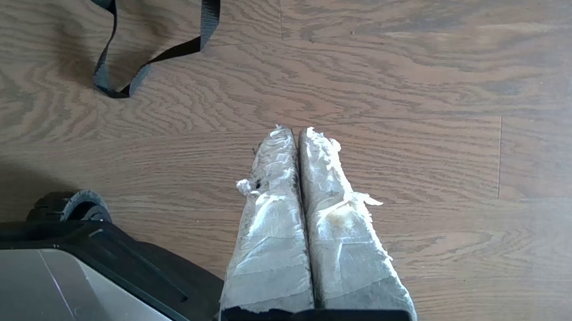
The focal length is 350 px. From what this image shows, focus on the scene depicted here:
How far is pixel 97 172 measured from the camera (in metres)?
0.566

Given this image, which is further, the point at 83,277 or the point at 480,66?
the point at 480,66

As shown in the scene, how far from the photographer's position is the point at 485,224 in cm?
56.6

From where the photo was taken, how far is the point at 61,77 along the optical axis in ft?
1.778

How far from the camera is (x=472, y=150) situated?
1.796ft

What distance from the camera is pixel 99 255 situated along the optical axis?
314 millimetres

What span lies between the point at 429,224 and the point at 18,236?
1.764 feet

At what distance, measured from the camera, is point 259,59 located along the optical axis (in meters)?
0.533

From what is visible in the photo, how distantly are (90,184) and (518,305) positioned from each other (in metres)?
0.734

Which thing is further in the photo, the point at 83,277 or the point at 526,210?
the point at 526,210

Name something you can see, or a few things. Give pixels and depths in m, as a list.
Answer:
- strap (186, 48): 0.517 m

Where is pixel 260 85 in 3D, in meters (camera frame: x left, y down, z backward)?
(0.040, -0.113, -0.540)

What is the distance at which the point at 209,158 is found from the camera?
559mm

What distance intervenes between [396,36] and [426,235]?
0.308 meters

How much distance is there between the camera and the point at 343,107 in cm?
54.2

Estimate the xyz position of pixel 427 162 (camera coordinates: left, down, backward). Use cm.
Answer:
(-21.4, 0.4, -55.2)

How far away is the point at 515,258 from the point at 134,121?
64.3 cm
